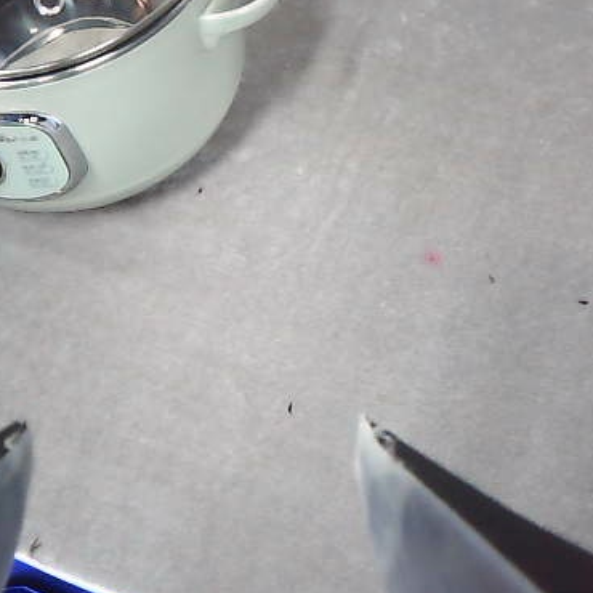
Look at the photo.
From the fingertips, how far forward (along the gripper axis) is the pot near x=101, y=111? A rough figure will do. About 29cm
up/down in my cam frame to face the pot near x=101, y=111 Up
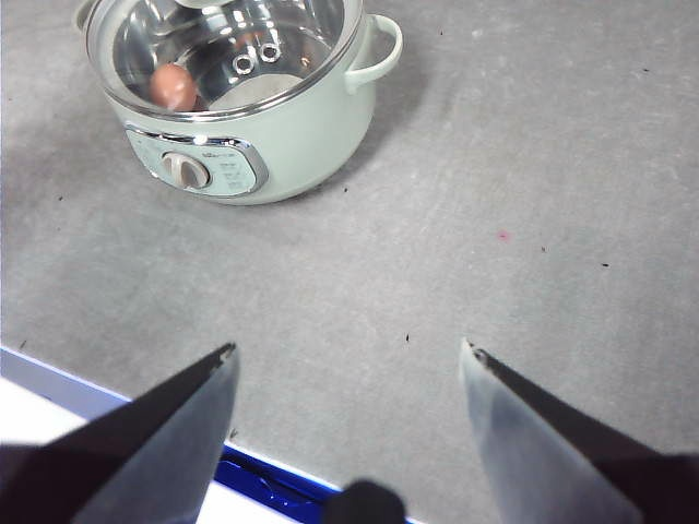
From the fingertips, how far forward (along the gripper axis) is the egg near x=174, y=86? A rough figure will do. About 37cm
up/down in my cam frame to face the egg near x=174, y=86 Up
